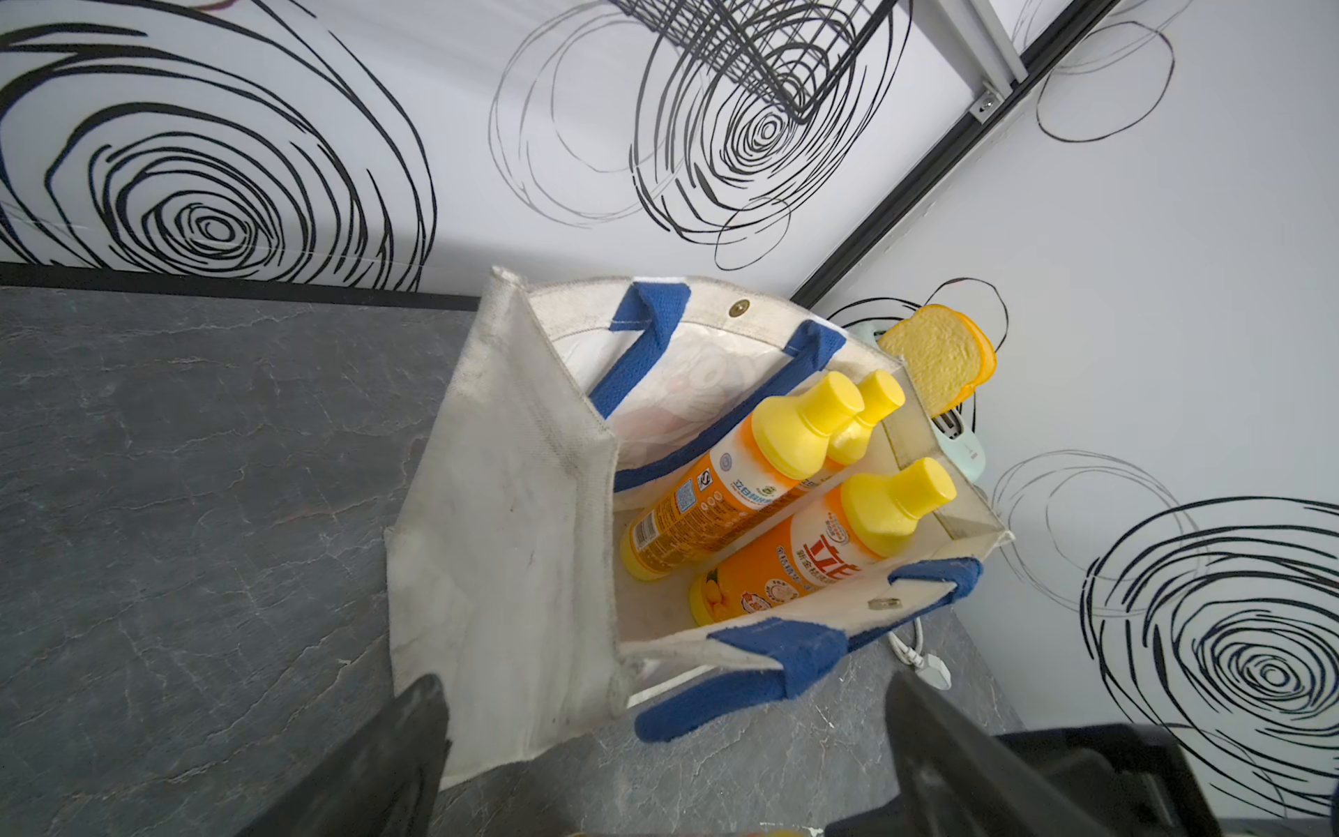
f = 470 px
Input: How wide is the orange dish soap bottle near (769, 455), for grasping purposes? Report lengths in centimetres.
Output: 5.1 cm
